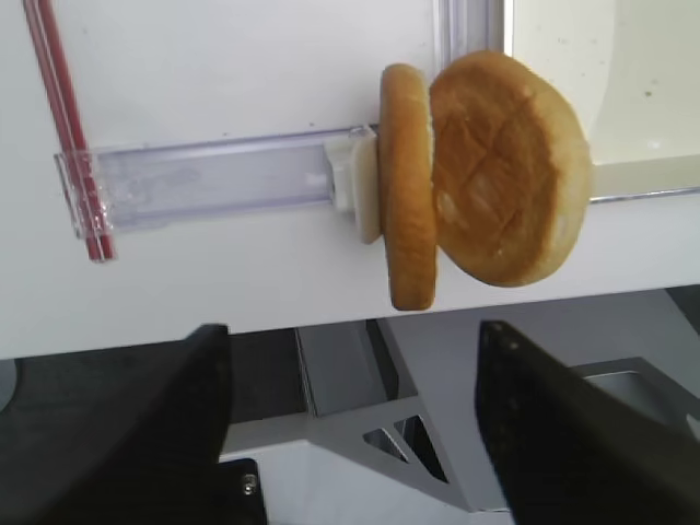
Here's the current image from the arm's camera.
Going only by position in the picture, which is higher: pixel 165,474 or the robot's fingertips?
In the picture, the robot's fingertips appear higher than pixel 165,474.
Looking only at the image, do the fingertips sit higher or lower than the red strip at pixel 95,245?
The fingertips are lower in the image.
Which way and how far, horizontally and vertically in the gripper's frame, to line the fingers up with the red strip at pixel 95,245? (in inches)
Move 5 inches to the left and 1 inch down.
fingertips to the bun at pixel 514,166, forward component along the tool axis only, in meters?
Estimated 0.08 meters.
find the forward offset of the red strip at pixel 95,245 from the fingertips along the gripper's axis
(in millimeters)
Roughly 130 millimeters ahead of the tips.
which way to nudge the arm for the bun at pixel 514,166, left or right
The answer is right.
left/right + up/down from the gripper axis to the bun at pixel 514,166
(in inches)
To line the gripper up with the bun at pixel 514,166 in its own frame, it should move 2 inches to the right and 1 inch up.
